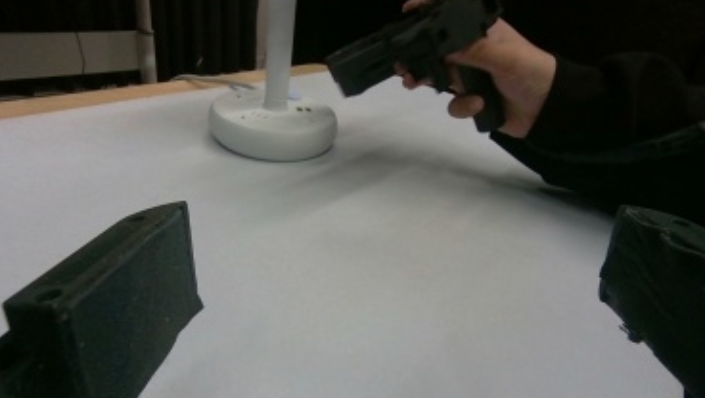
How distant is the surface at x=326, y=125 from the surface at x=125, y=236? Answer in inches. roughly 12.4 inches
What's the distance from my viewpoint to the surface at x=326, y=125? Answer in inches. roughly 15.0 inches
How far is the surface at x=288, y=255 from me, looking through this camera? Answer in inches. roughly 10.1 inches
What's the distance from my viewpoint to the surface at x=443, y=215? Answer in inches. roughly 12.9 inches
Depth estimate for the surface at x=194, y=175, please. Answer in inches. roughly 12.8 inches
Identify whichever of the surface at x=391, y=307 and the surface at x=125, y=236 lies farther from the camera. the surface at x=391, y=307
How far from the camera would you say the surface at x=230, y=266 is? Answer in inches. roughly 9.5 inches
